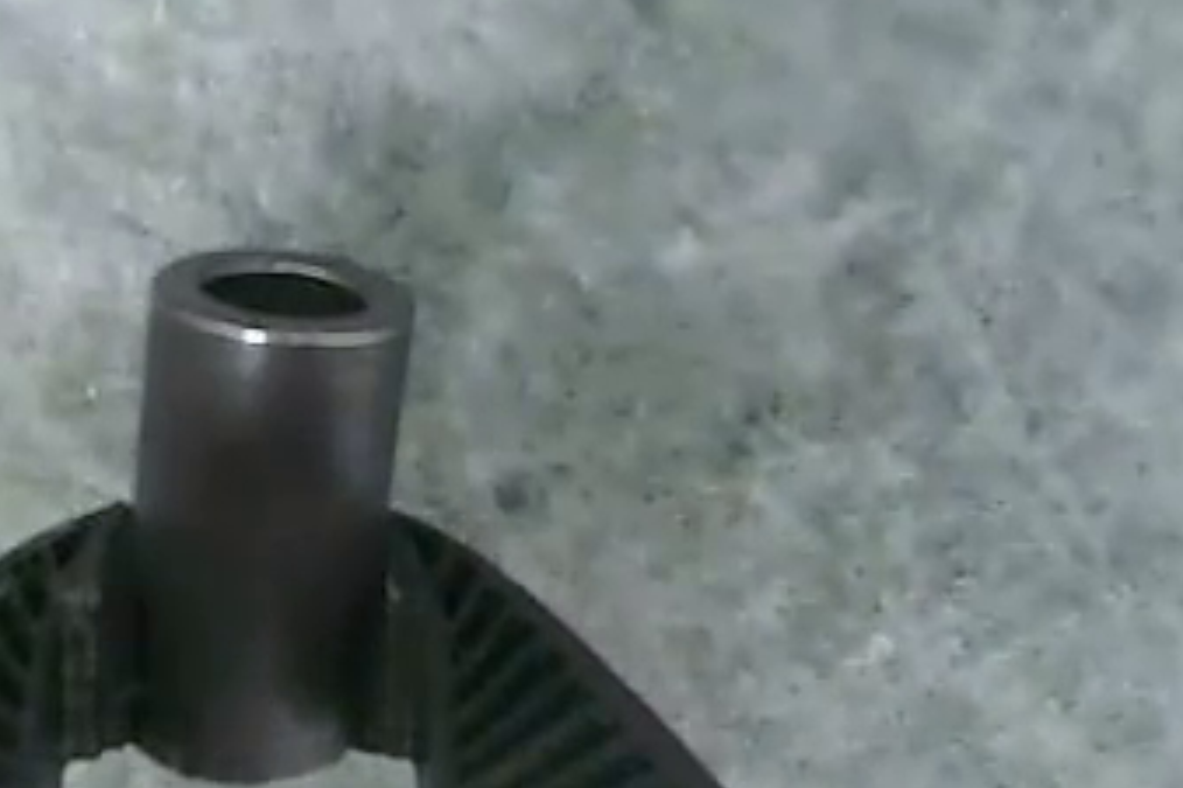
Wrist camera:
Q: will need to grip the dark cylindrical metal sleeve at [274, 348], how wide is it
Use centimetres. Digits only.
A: 1.9
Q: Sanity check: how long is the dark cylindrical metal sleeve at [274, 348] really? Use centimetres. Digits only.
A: 4.0
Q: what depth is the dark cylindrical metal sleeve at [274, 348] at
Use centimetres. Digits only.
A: 10.9
